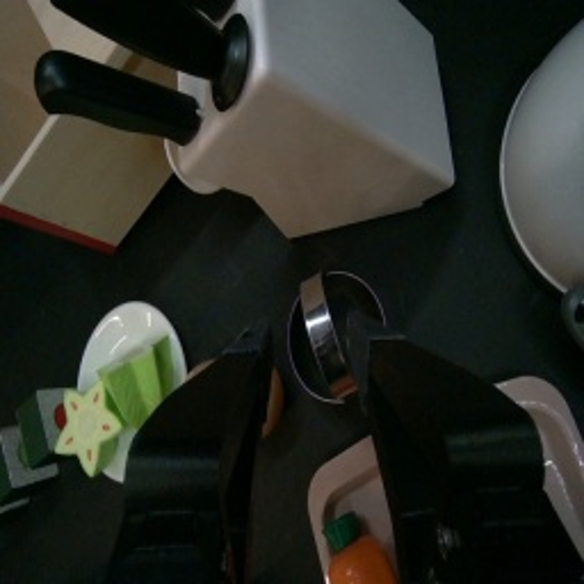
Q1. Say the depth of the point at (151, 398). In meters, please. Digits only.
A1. 0.339

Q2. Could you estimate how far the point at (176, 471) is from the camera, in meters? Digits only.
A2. 0.071

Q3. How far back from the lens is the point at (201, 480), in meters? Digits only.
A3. 0.071

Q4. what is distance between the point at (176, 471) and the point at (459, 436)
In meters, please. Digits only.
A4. 0.058

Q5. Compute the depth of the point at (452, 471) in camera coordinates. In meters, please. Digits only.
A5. 0.072

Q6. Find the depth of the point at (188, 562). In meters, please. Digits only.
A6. 0.066

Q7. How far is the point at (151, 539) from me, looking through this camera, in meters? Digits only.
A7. 0.069

